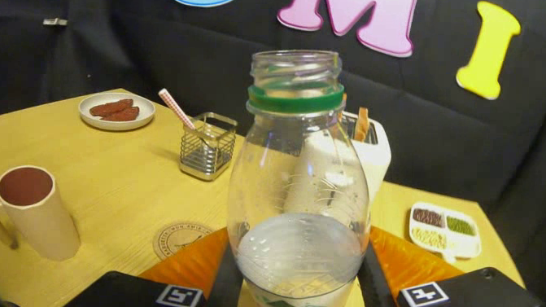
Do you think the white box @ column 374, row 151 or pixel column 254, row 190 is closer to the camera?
Pixel column 254, row 190
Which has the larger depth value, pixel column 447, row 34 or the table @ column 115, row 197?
Pixel column 447, row 34
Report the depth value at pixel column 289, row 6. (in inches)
~21 in
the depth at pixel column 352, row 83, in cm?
~58 cm
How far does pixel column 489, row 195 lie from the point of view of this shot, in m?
~0.63 m
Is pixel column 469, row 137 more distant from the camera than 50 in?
No
